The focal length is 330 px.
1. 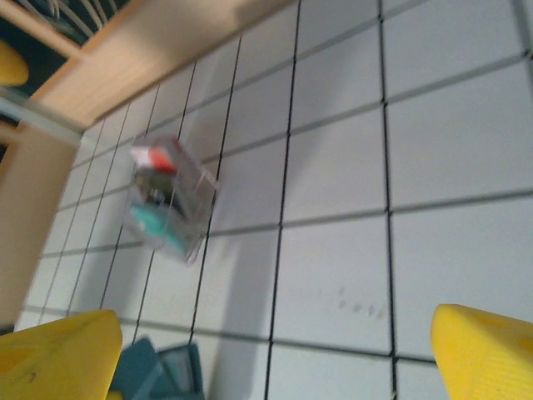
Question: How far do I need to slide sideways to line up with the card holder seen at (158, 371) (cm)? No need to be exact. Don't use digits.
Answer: left nine centimetres

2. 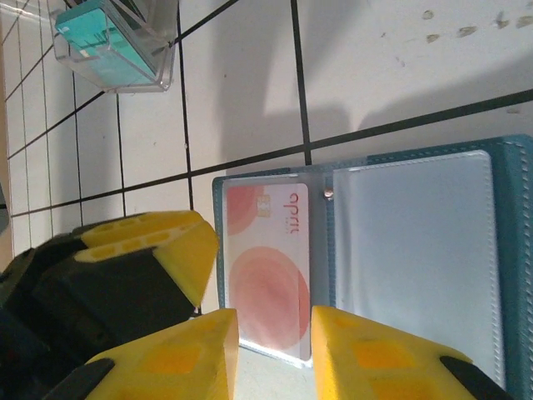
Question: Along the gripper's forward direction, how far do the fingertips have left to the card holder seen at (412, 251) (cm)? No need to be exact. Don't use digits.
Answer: five centimetres

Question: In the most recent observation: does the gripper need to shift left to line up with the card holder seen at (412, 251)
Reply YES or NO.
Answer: NO

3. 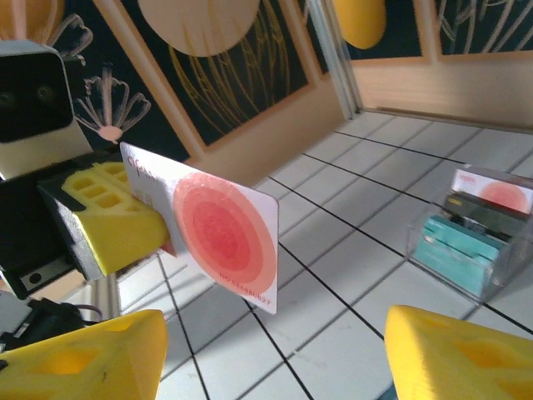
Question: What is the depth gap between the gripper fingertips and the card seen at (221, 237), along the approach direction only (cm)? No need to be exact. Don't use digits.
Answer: four centimetres

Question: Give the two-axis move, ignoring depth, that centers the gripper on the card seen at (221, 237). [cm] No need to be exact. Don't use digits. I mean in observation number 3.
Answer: left two centimetres, up zero centimetres

